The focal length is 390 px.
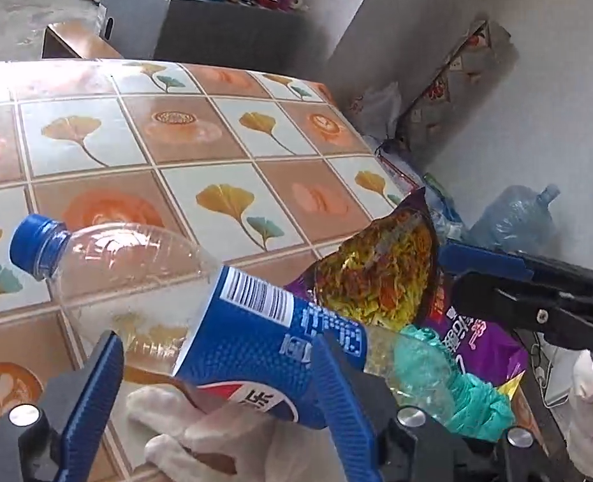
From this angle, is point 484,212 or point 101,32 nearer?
point 101,32

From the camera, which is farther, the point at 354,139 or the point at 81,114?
the point at 354,139

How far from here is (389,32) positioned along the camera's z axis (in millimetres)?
1294

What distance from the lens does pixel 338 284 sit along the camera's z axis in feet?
0.909

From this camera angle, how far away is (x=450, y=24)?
4.726ft

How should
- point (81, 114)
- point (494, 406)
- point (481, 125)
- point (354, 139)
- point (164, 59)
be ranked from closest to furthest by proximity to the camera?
point (494, 406)
point (81, 114)
point (354, 139)
point (164, 59)
point (481, 125)

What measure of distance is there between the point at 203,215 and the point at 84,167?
0.094 metres

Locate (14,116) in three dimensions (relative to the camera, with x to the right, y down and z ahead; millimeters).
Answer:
(-216, -102, 238)

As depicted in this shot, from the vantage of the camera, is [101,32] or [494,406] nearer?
[494,406]

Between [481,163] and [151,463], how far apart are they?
1684 mm

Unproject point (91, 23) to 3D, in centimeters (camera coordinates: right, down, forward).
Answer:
(-81.3, -94.0, 130.2)

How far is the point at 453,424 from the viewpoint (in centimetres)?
21.9

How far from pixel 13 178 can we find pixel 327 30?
125.9 centimetres

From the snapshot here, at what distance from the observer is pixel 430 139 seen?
1578 mm

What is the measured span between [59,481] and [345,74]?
1.475 meters

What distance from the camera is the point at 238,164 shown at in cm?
33.1

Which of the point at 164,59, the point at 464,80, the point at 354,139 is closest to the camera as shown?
the point at 354,139

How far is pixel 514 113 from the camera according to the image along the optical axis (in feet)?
4.500

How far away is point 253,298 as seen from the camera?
16.5 centimetres

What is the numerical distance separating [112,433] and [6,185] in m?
0.172

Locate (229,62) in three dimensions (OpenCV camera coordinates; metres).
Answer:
(-0.184, -0.543, 1.088)

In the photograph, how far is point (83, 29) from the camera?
904 mm

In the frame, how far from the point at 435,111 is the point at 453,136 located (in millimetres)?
176
